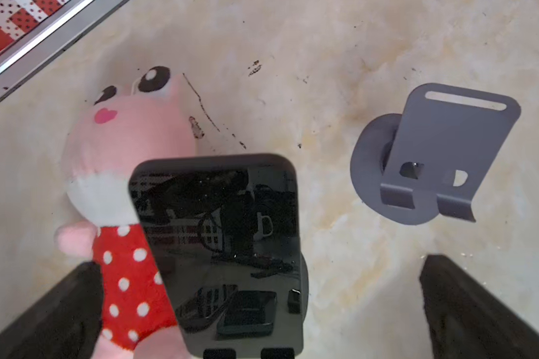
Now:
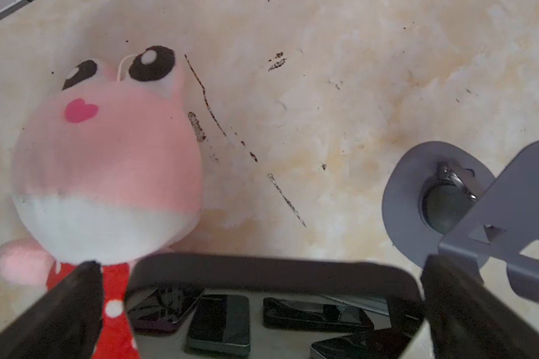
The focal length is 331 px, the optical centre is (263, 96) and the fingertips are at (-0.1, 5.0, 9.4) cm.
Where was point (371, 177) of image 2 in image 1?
[339, 149]
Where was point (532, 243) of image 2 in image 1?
[452, 174]
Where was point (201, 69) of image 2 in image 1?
[196, 82]
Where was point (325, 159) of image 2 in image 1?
[300, 139]
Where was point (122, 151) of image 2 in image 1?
[135, 138]
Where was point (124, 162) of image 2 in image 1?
[138, 145]
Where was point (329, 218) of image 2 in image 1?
[307, 186]
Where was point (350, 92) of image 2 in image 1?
[315, 83]
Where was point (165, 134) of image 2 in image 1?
[166, 125]
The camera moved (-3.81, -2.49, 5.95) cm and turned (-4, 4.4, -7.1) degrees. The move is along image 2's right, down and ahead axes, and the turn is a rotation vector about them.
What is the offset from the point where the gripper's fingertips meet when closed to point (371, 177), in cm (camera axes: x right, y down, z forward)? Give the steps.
In image 1: (339, 149)
Lens distortion: small
Corrected for the turn = (339, 149) rotated by (4, -4.4, 7.1) degrees = (307, 132)
Shift in x = 307 − 371 = -64 px
Pixels from centre = 307 − 263 = 44 px
Depth = (focal length × move right − pixels from centre × move ahead) / shift = (331 × (-3.81) − 44 × 5.95) / (-64) = (-1261.11 − 261.8) / (-64) = -1522.91 / (-64) = 23.8 cm
Right of the camera ≈ 7.7 cm
Down from the camera ≈ 5.4 cm
From the fingertips = (right, down, depth) − fingertips = (7.7, 5.4, 23.8) − (-0.1, 5.0, 9.4) = (7.8, 0.4, 14.4) cm
Would the fingertips close on that exact spot? no
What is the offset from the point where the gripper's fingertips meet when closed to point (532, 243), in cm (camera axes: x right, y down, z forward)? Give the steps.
In image 1: (452, 174)
Lens distortion: small
Corrected for the turn = (452, 174) rotated by (4, -4.4, 7.1) degrees = (408, 167)
Shift in x = 408 − 532 = -124 px
Pixels from centre = 408 − 263 = 145 px
Depth = (focal length × move right − pixels from centre × move ahead) / shift = (331 × (-3.81) − 145 × 5.95) / (-124) = (-1261.11 − 862.75) / (-124) = -2123.86 / (-124) = 17.1 cm
Right of the camera ≈ 13.9 cm
Down from the camera ≈ 7.2 cm
From the fingertips = (right, down, depth) − fingertips = (13.9, 7.2, 17.1) − (-0.1, 5.0, 9.4) = (14.0, 2.2, 7.7) cm
Would the fingertips close on that exact spot? no
